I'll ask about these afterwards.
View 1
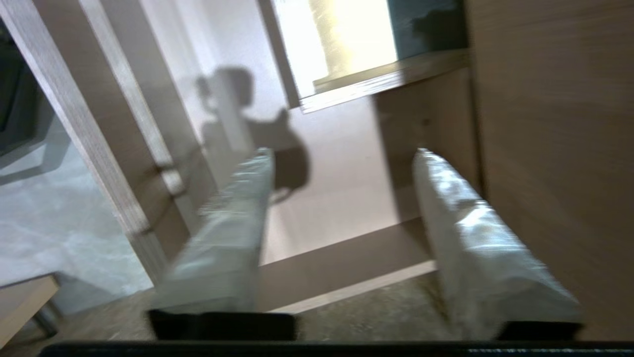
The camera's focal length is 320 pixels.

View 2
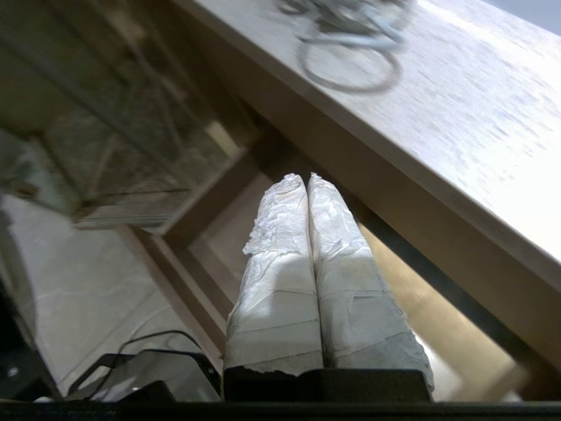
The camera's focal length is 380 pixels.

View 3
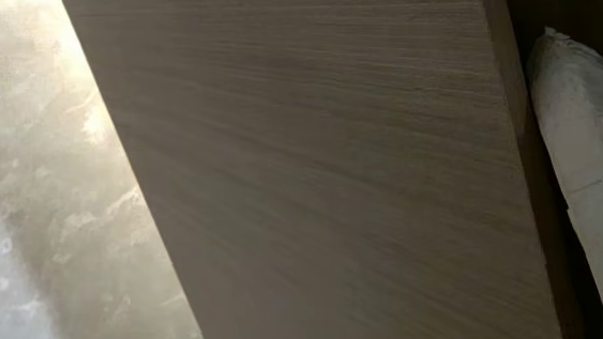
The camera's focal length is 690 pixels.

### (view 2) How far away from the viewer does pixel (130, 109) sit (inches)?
59.4 inches.

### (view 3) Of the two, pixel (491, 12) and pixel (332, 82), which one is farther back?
Pixel (332, 82) sits farther back.

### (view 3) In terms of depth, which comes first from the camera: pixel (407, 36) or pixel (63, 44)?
Pixel (407, 36), I think.

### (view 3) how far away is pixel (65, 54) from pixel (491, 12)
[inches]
19.0 inches

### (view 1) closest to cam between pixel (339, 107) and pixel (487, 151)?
Pixel (487, 151).

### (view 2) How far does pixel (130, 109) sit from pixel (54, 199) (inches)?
That's roughly 17.7 inches.

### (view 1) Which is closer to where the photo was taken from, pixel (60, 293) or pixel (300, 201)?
Should be pixel (300, 201).

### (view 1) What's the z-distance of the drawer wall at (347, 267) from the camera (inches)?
Roughly 20.0 inches.

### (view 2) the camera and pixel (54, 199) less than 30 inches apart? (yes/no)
No

